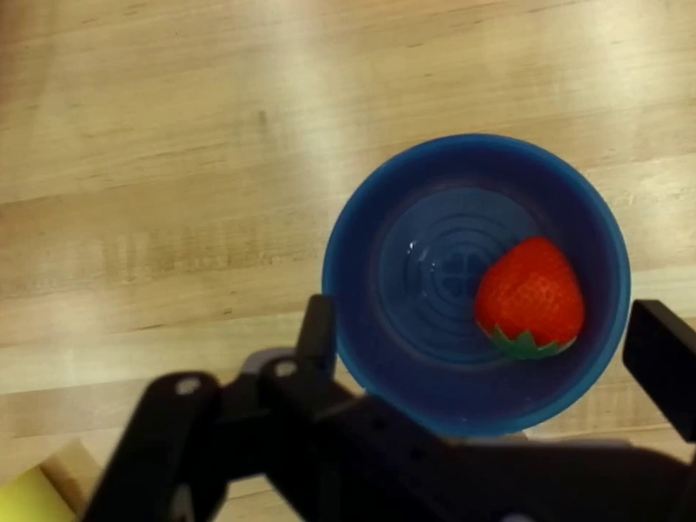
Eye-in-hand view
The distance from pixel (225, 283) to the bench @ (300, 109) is 9.8 cm.
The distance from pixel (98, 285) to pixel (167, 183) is 6.8 cm.
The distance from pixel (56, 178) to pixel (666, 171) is 31.2 cm.
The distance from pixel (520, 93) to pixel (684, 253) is 11.1 cm.
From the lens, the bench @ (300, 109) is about 27.1 cm away.
